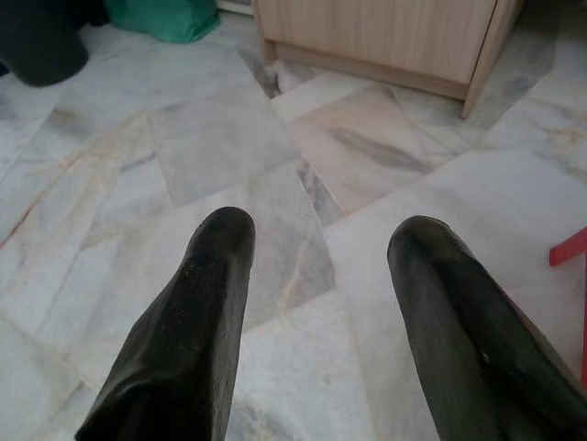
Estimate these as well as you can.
Prompt: Say whether point (509, 87) sits closer to the lens than point (373, 326) does.
Response: No

Prompt: Say whether point (402, 383) sits closer to the lens than point (461, 254) does.
Response: No

Prompt: Say whether point (300, 43) sits closer to the lens than point (122, 284) does.
Response: No

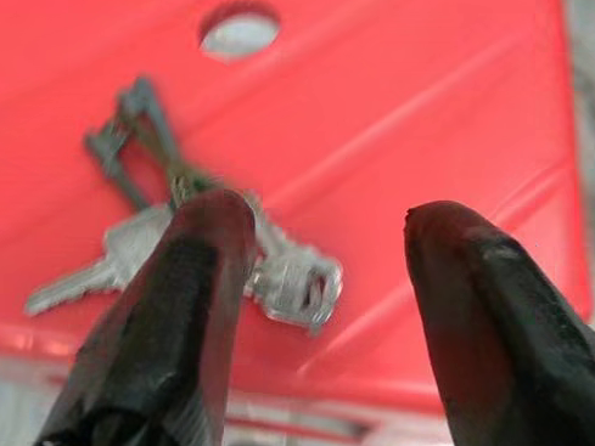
Prompt: Say whether point (470, 226) sits closer to the lens than point (52, 57) does.
Response: Yes

Prompt: Say whether point (124, 75) sits closer to the lens than point (24, 306) does.
Response: No

Prompt: Say whether point (445, 374) sits closer to the lens than point (411, 175) does.
Response: Yes

